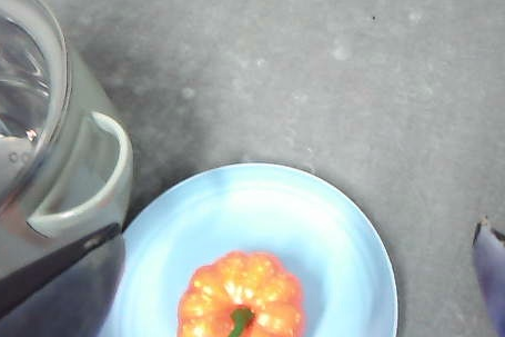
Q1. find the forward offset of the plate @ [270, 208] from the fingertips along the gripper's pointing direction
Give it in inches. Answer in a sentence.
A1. Along the gripper's pointing direction, the plate @ [270, 208] lies ahead of the fingertips by 8.9in.

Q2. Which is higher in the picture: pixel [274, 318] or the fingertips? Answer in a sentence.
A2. The fingertips are higher in the picture.

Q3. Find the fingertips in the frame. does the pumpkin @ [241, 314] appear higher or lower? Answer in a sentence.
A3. In the frame, the pumpkin @ [241, 314] appears lower than the fingertips.

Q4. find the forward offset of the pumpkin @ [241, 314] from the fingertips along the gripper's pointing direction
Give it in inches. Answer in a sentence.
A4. Along the gripper's pointing direction, the pumpkin @ [241, 314] lies ahead of the fingertips by 4.7in.

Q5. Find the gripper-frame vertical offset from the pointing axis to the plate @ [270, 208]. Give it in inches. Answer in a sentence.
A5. In the gripper's own frame, the vertical correction needed to align with the plate @ [270, 208] is 4.6in down.

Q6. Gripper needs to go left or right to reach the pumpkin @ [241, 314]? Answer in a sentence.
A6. For alignment with the pumpkin @ [241, 314], the direction of travel is left.

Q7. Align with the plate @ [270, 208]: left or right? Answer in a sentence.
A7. Relative to the end effector, the plate @ [270, 208] falls on the left.

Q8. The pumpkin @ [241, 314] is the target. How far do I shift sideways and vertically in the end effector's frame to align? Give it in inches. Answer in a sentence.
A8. The in-plane displacement from the gripper axis to the pumpkin @ [241, 314] amounts to 1.3in to the left and 5.0in down.

